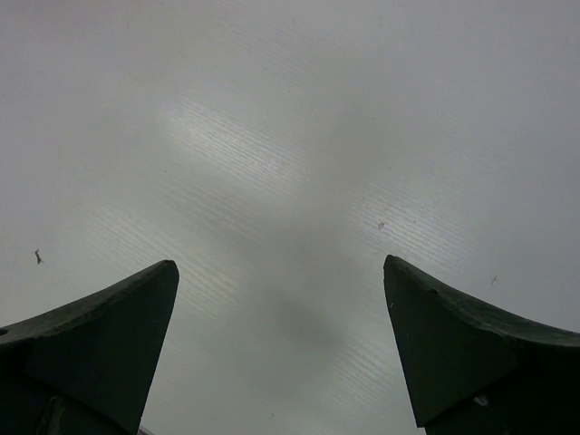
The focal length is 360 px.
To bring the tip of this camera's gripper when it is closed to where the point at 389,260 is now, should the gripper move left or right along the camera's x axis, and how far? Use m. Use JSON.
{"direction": "right", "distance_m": 0.044}

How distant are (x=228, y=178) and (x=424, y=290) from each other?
0.212 metres

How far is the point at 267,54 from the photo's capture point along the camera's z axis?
28.8cm

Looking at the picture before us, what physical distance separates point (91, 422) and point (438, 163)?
0.258 meters

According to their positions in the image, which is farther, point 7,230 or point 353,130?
point 7,230

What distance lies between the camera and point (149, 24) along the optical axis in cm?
30.2

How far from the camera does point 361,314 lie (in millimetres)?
271

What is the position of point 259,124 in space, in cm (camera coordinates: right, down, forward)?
(-2.6, -7.6, 28.6)

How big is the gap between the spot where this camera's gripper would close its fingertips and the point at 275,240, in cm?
13.2

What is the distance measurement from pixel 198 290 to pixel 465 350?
0.787ft

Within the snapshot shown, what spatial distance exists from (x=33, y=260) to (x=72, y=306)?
271mm

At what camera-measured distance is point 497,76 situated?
0.265 metres

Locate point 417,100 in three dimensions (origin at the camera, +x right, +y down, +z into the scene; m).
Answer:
(0.096, -0.092, 0.272)

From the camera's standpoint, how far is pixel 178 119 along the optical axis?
11.62 inches

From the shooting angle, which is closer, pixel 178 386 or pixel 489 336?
pixel 489 336

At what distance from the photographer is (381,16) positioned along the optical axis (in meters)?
0.278

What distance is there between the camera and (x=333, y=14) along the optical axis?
282 mm

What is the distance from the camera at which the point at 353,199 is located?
275 millimetres

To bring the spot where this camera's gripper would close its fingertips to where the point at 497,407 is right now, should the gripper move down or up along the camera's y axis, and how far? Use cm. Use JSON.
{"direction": "down", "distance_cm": 1.6}

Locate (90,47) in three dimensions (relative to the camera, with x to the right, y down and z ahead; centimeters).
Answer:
(-17.5, -15.0, 30.8)

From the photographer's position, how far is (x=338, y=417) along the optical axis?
0.886 ft

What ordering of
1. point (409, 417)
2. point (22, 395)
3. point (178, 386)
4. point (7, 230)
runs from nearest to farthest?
point (22, 395) → point (409, 417) → point (178, 386) → point (7, 230)

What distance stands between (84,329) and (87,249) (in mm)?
251

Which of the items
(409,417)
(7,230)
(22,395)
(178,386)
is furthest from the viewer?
(7,230)

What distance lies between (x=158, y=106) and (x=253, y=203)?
116 mm

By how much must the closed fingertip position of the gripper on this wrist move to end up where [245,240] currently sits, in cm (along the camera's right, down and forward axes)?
(-3.2, -0.3, 13.5)

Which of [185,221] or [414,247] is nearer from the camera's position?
[414,247]
